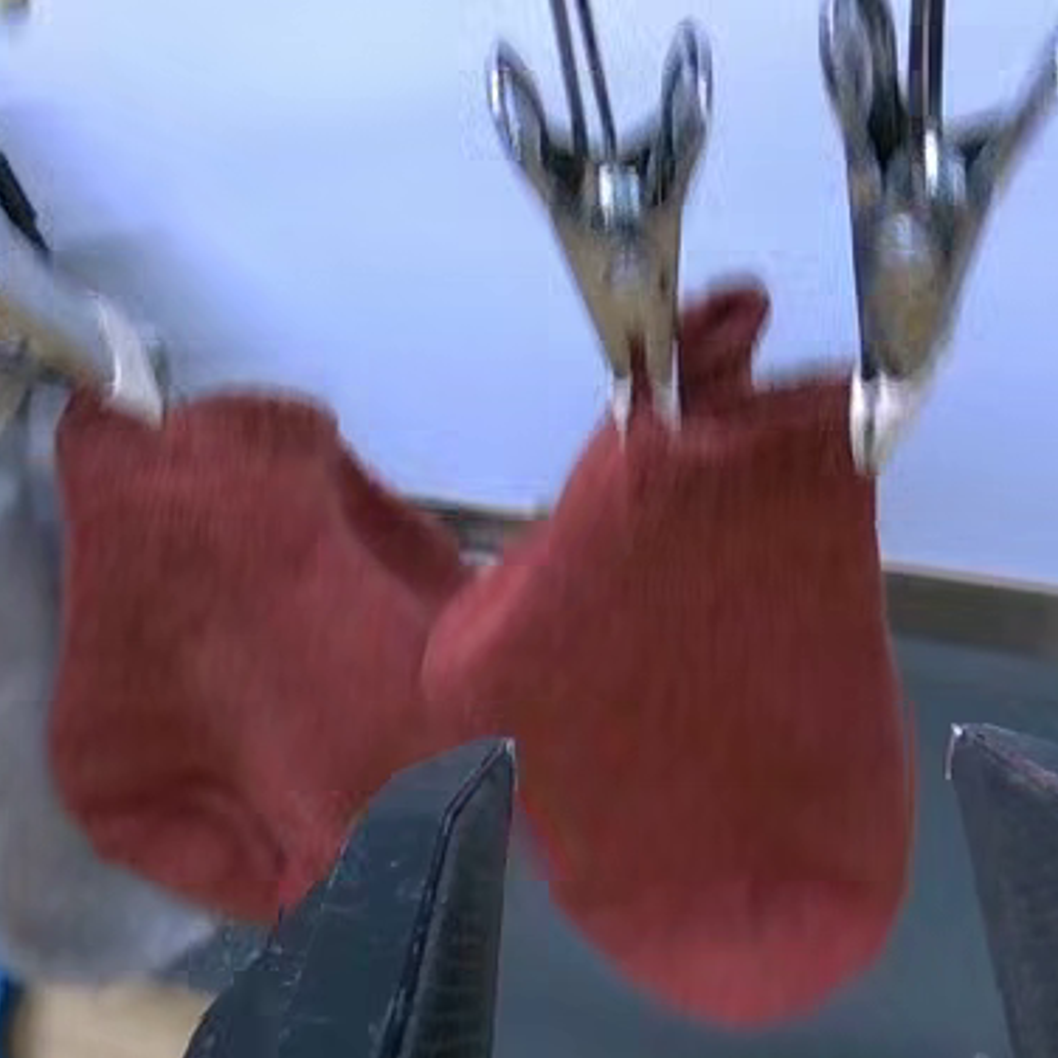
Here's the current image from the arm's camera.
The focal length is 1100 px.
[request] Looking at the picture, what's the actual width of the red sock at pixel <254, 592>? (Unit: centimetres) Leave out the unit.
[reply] 7.7
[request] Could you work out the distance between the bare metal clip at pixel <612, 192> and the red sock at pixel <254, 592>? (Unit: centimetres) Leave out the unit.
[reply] 12.2
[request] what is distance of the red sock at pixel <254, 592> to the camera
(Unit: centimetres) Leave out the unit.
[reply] 23.5
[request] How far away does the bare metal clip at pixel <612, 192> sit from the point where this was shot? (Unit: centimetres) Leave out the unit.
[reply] 15.9
